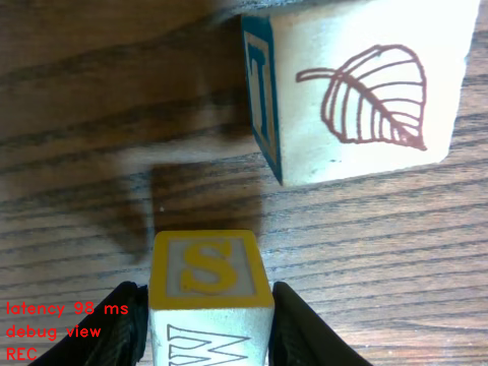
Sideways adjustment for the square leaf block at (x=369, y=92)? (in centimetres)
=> right 2.9 centimeters
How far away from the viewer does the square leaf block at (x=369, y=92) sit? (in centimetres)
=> 5.3 centimeters
